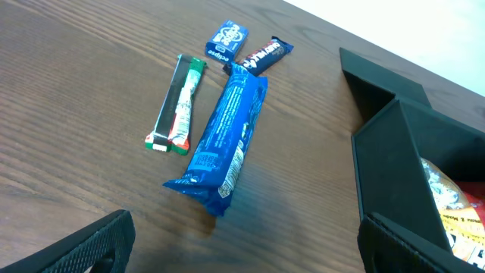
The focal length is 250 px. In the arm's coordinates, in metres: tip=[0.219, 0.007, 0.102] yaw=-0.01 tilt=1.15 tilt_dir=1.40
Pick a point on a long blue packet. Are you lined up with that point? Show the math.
Long blue packet: pixel (206, 183)
Where the gripper would land if it went straight down: below the picture
Offset right in the picture: about -0.003 m
Offset up in the picture: about 0.055 m
Picture right, in the arm's axes = (cos(yaw), sin(yaw)) = (cos(-0.01), sin(-0.01)) = (1.000, -0.010)
Picture up, in the arm's axes = (-sin(yaw), cos(yaw)) = (0.010, 1.000)
Move = offset right * picture right + offset up * picture up = -0.003 * (1.000, -0.010) + 0.055 * (0.010, 1.000) = (-0.002, 0.055) m
Goal = tip + move = (0.219, 0.007) + (-0.002, 0.055) = (0.217, 0.062) m
Length of the move = sqrt((-0.002)^2 + 0.055^2) = 0.055 m
Lined up (within 0.02 m)? 0.055 >= 0.02, so no
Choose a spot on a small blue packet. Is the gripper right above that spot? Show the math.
Small blue packet: pixel (223, 45)
Where the gripper would land if it went straight down: below the picture
Offset right in the picture: about 0.001 m
Offset up in the picture: about 0.262 m
Picture right, in the arm's axes = (cos(yaw), sin(yaw)) = (cos(-0.01), sin(-0.01)) = (1.000, -0.010)
Picture up, in the arm's axes = (-sin(yaw), cos(yaw)) = (0.010, 1.000)
Move = offset right * picture right + offset up * picture up = 0.001 * (1.000, -0.010) + 0.262 * (0.010, 1.000) = (0.004, 0.262) m
Goal = tip + move = (0.219, 0.007) + (0.004, 0.262) = (0.223, 0.269) m
Length of the move = sqrt(0.004^2 + 0.262^2) = 0.262 m
Lined up (within 0.02 m)? 0.262 >= 0.02, so no
